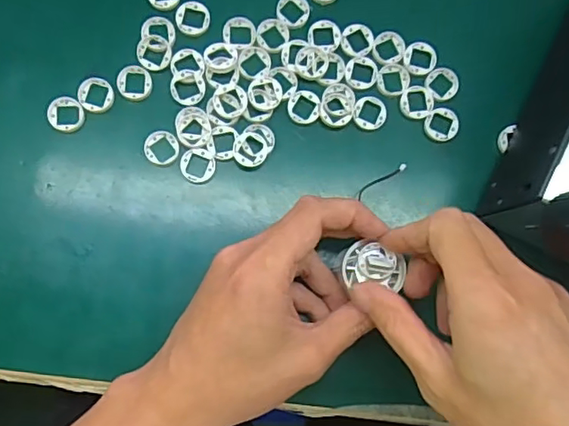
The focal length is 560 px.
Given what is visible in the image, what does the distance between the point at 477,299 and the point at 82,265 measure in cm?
22.7

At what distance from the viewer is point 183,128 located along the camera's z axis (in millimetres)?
355

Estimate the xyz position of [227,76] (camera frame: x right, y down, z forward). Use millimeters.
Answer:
(-37, -88, 363)

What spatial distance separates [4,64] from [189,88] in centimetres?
12.0

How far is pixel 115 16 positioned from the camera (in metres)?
0.36

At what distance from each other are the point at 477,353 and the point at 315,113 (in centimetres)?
18.5

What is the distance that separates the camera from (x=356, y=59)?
0.37 m

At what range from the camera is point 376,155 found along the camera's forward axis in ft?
1.20

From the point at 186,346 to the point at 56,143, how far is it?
0.16 meters

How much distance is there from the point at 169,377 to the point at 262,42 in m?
0.22

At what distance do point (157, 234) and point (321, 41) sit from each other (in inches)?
6.49

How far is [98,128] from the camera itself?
354 mm

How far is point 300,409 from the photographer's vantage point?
344mm

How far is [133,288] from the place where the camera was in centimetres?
34.2

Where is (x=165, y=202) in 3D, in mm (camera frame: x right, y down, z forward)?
(-75, -7, 350)

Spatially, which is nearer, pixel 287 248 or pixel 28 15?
pixel 287 248

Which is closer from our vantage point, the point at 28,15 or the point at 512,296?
the point at 512,296

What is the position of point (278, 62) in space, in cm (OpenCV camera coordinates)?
(-0.4, -9.8, 36.9)

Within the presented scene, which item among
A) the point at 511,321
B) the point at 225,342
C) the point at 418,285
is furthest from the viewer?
the point at 418,285

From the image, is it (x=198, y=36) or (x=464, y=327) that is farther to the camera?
(x=198, y=36)

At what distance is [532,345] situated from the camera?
0.24m

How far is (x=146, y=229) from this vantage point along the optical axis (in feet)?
1.14

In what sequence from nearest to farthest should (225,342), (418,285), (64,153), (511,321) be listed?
(511,321) < (225,342) < (418,285) < (64,153)
